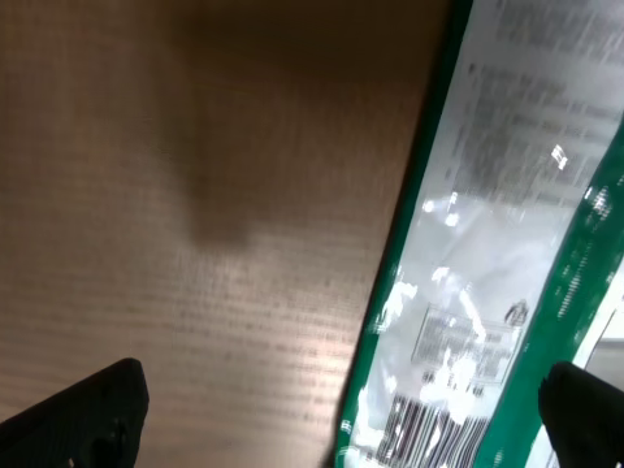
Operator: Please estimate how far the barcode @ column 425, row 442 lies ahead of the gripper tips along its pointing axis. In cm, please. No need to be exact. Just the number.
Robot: 4
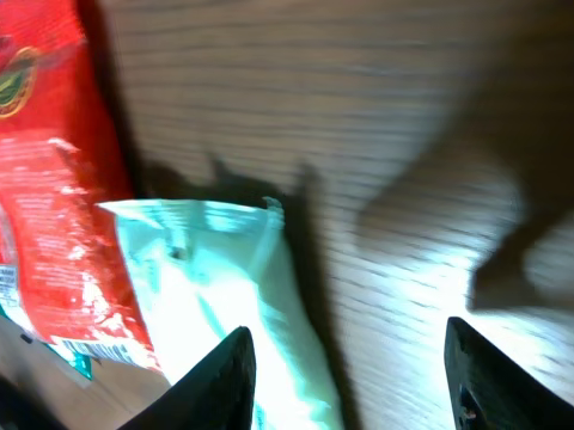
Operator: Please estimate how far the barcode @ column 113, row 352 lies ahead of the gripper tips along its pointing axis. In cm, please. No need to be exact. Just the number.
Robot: 5
